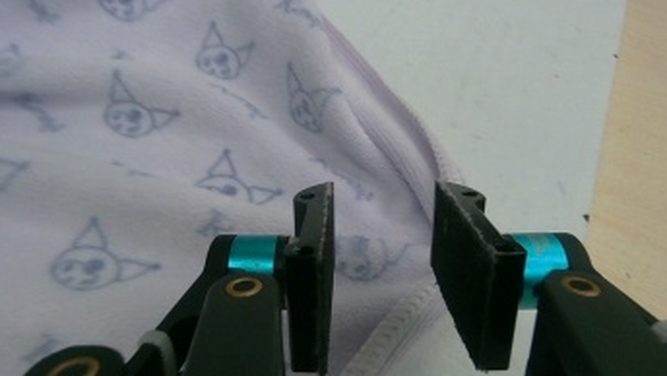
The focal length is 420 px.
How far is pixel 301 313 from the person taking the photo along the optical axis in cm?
7.6

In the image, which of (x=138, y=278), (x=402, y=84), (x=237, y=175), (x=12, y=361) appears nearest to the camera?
(x=12, y=361)

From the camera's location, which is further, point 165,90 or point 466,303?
point 165,90

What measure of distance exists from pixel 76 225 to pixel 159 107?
0.055 metres

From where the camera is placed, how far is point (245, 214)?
0.135 m

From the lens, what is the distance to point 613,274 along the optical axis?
0.173m

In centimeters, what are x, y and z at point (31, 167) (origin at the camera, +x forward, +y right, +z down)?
(13.1, -9.3, -0.6)

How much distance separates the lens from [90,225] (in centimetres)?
12.7

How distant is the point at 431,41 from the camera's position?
0.226m

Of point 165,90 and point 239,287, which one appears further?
point 165,90

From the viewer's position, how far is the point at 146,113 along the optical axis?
16.0cm

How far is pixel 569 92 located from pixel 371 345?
180mm

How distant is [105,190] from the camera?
0.131m

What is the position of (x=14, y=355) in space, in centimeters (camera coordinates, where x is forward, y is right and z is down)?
(10.1, -7.7, 4.0)

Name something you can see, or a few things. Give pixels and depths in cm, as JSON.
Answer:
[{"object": "cloth", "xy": [76, 117], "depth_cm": 15.9}]

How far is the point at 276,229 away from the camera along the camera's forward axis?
13.2cm

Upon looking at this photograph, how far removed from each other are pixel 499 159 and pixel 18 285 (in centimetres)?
17.4

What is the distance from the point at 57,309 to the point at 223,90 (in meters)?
0.094
